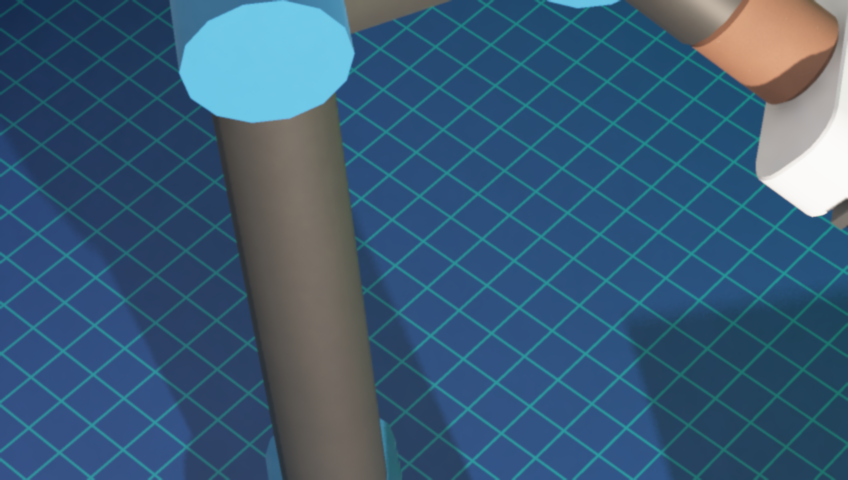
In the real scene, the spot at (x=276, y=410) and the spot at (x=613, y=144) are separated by 0.422 meters, point to point.
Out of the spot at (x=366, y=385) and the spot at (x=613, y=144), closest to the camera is the spot at (x=366, y=385).
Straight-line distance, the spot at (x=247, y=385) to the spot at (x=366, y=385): 0.273 meters.
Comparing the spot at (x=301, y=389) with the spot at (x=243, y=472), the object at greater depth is the spot at (x=243, y=472).
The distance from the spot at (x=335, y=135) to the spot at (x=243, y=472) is 0.386 meters.
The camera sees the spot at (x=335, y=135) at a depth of 0.920 meters.
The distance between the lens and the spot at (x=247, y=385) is 1.303 meters.
